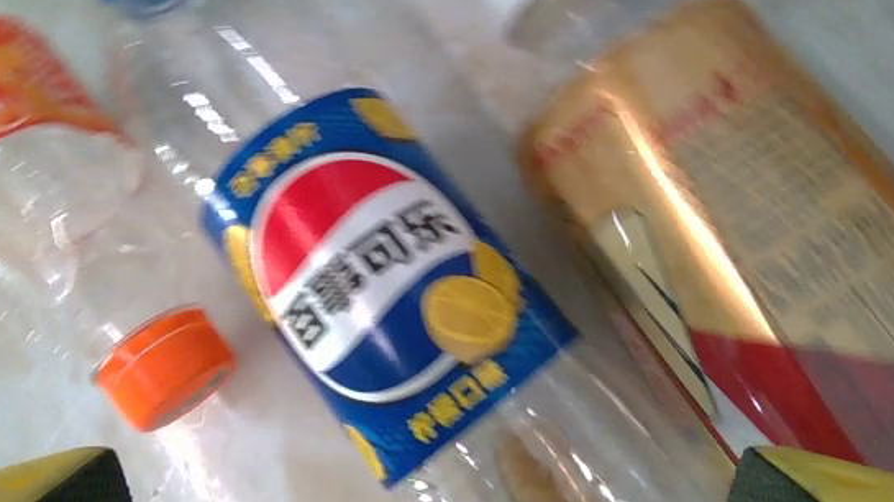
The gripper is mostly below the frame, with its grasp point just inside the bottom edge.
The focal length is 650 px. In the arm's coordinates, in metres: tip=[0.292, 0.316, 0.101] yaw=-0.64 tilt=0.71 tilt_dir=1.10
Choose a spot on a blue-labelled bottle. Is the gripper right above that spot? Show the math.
Blue-labelled bottle: pixel (543, 496)
Where the gripper would land: (454, 460)
Offset right in the image ≈ 0.017 m
Offset up in the image ≈ -0.013 m
Image right, in the arm's axes = (cos(yaw), sin(yaw)) = (cos(-0.64), sin(-0.64)) = (0.802, -0.597)
Image up, in the arm's axes = (-sin(yaw), cos(yaw)) = (0.597, 0.802)
Move = offset right × image right + offset up × image up = 0.017 × (0.802, -0.597) + (-0.013) × (0.597, 0.802) = (0.006, -0.021) m
New position = tip + move = (0.292, 0.316) + (0.006, -0.021) = (0.298, 0.295) m
Length of the move = √(0.006² + (-0.021)²) = 0.022 m
Lined up (within 0.02 m)? 0.022 ≥ 0.02, so no
